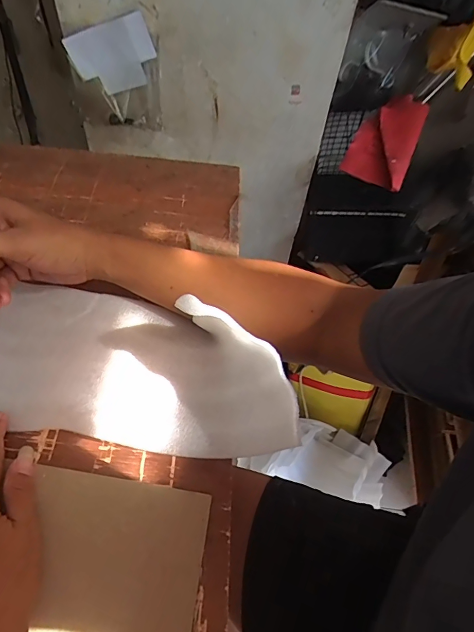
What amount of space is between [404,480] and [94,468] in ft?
3.908

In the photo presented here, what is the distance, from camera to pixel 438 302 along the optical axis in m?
0.317

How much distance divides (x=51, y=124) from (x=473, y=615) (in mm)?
1121

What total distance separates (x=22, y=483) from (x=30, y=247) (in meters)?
0.207

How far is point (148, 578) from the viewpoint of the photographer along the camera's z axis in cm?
28.9

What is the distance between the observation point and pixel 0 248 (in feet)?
1.157

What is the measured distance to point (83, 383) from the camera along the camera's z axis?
36.3 centimetres

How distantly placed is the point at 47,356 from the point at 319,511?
393 millimetres

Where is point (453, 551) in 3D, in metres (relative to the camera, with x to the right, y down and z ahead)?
(0.149, 0.164, 0.271)

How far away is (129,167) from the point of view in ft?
2.001

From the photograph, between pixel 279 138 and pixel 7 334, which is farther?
pixel 279 138

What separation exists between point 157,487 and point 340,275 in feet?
2.195

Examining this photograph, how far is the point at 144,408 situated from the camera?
37.2 cm

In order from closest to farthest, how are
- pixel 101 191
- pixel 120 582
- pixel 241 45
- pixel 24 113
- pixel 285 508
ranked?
pixel 120 582
pixel 285 508
pixel 101 191
pixel 241 45
pixel 24 113

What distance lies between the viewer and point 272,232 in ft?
3.175

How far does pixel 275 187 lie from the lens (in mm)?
868

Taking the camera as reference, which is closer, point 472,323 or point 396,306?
point 472,323

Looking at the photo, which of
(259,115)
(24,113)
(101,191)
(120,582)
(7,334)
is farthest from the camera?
(24,113)

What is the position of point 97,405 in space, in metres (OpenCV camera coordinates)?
(-0.129, 0.083, 0.355)

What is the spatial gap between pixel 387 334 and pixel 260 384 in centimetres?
10.9

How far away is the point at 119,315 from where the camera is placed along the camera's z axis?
0.429 m

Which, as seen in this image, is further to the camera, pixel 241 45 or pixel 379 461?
pixel 379 461

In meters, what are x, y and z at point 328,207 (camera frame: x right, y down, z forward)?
(0.174, -0.204, 0.836)
